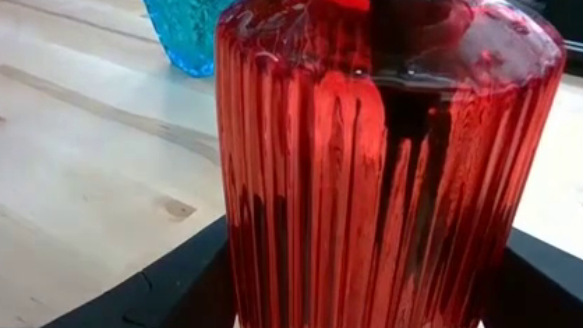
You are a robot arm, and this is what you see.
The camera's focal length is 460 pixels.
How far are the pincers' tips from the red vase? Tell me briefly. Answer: It measures 5.3cm.
